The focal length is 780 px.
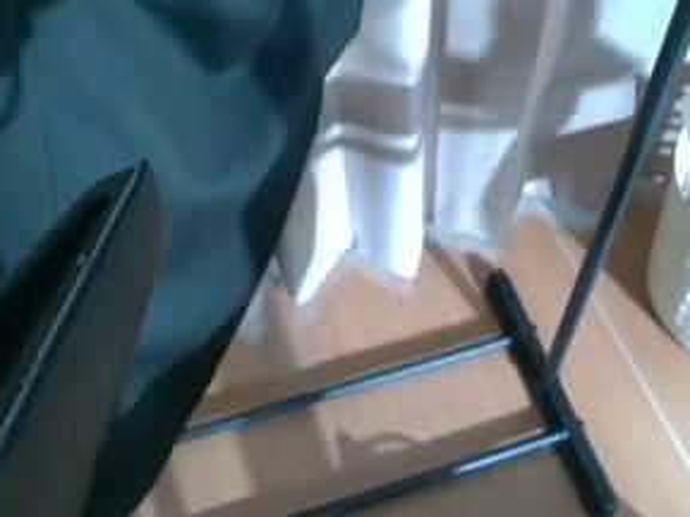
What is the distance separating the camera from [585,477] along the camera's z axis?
1.062 meters

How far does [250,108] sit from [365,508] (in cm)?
78.1

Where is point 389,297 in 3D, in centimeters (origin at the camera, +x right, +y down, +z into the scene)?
(7.3, 6.2, 126.3)

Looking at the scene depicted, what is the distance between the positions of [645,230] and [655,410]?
33.4cm

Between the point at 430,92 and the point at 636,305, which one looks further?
the point at 636,305

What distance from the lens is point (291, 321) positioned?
124.1 centimetres

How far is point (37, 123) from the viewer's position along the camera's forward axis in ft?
0.978

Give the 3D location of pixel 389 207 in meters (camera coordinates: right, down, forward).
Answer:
(0.065, -0.075, 1.119)

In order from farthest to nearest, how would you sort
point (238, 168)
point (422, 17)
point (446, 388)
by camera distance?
point (446, 388)
point (422, 17)
point (238, 168)

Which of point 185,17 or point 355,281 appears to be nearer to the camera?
point 185,17

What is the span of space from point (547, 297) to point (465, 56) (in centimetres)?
46.0

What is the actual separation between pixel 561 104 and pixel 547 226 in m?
0.261

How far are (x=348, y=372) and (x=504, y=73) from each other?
1.641ft

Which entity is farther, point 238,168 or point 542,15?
point 542,15

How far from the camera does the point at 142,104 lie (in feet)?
1.133

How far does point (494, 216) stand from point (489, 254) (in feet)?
0.306

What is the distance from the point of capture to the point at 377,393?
1.168 meters

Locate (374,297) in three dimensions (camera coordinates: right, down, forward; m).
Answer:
(0.050, 0.062, 1.263)

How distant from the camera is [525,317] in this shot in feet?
3.942

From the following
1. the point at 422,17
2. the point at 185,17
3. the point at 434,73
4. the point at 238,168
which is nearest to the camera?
the point at 185,17

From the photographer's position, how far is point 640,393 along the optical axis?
1156mm

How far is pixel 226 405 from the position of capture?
116.5 cm

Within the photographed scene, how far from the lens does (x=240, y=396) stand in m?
1.173
